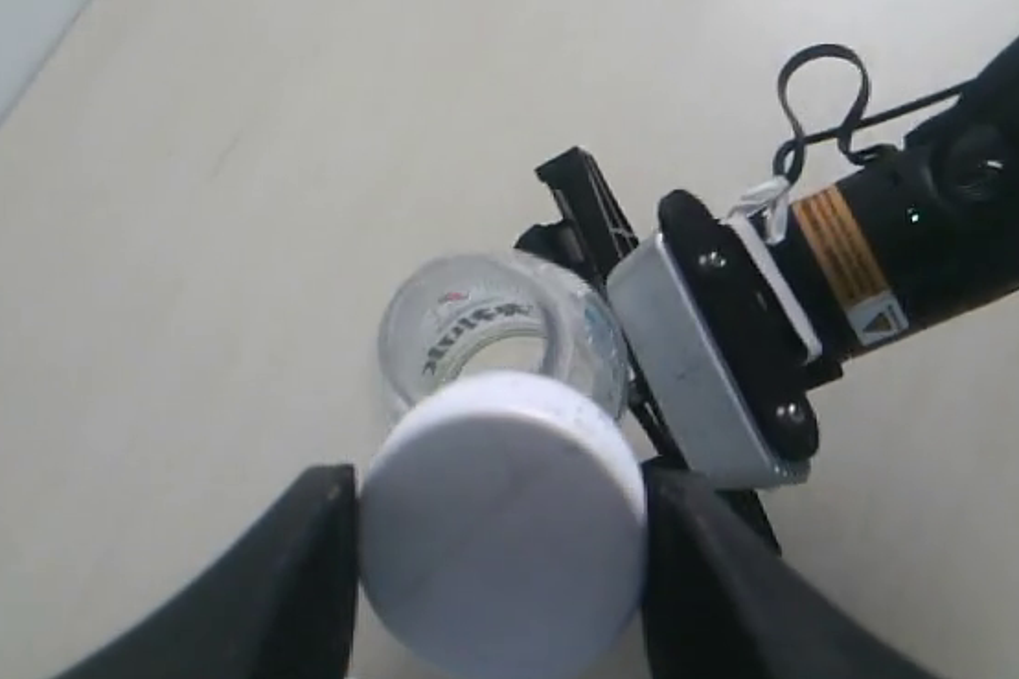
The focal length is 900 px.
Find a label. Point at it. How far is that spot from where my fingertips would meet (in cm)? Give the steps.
Where the fingertips would meet: pixel (512, 537), depth ≈ 12.0 cm
Label: pixel (861, 289), depth ≈ 27.2 cm
Forward = object depth - fingertip depth = 27.2 - 12.0 = 15.2 cm
Right of the fingertips ≈ 10.6 cm
Down from the fingertips ≈ -3.4 cm
Straight-line distance = √(forward² + right² + down²) = √(15.2² + 10.6² + (-3.4)²) = 18.8 cm
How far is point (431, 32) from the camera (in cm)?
51.8
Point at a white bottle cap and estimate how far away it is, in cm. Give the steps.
Pixel: (501, 494)
Opposite edges: (361, 529), (644, 529)
Apparent size = 644 - 361 = 283 px
True size ≈ 3.5 cm
Depth = focal length × true size / apparent size = 900 × 3.5 / 283 = 11.1 cm
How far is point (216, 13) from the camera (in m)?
0.54
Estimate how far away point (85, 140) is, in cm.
51.0
